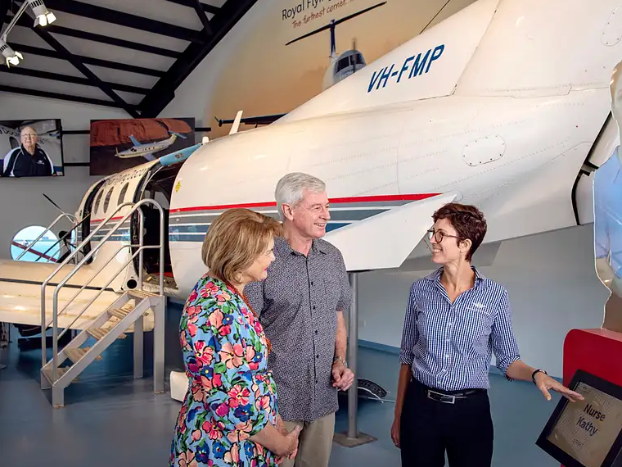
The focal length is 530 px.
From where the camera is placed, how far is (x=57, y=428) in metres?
4.45

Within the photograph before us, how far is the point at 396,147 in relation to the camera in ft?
11.8

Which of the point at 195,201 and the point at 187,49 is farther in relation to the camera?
the point at 187,49

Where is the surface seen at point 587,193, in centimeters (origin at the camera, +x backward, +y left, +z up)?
(-287, -155, 22)

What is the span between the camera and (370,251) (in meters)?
3.69

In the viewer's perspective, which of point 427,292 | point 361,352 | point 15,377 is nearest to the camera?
point 427,292

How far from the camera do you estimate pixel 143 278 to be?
23.7 feet

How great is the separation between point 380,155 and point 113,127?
37.9 ft

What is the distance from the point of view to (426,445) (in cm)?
186

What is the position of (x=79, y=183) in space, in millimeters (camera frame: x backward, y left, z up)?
(-14426, 6029, 1306)

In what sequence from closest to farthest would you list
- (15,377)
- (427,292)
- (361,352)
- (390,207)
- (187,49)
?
1. (427,292)
2. (390,207)
3. (15,377)
4. (361,352)
5. (187,49)

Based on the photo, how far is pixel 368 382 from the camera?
16.9ft

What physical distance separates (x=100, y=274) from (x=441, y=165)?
5569mm

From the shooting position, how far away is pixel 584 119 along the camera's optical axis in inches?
111

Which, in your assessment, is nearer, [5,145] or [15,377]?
[15,377]

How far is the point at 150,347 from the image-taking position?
8.32 metres

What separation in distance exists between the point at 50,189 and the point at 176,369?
30.7ft

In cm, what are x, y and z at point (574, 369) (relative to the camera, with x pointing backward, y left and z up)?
(-189, -98, -51)

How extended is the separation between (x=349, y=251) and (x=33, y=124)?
40.2 ft

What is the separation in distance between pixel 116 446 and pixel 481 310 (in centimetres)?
326

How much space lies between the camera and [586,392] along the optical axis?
1702mm

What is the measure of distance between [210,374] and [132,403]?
4131mm

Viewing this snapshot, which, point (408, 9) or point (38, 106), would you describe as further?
point (38, 106)
